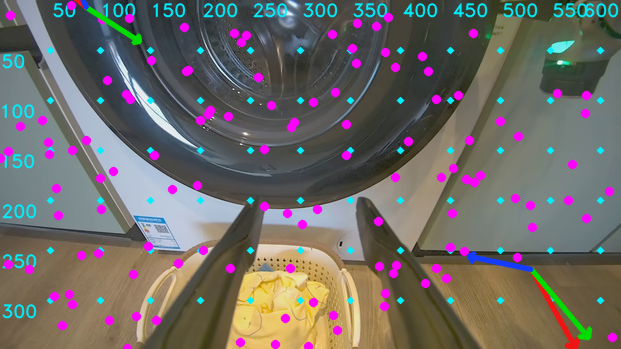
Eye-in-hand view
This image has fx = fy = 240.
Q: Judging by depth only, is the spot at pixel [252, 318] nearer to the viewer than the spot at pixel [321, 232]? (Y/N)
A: Y
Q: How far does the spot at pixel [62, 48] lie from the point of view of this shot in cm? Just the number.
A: 25.5
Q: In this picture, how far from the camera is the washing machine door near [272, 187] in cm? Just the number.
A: 36.8
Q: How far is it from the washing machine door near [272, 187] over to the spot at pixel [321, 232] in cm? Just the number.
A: 17.6
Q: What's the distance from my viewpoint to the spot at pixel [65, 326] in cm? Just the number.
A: 44.6
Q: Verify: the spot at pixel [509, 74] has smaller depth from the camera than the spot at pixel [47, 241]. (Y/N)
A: Y
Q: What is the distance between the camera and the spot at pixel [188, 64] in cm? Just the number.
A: 30.8
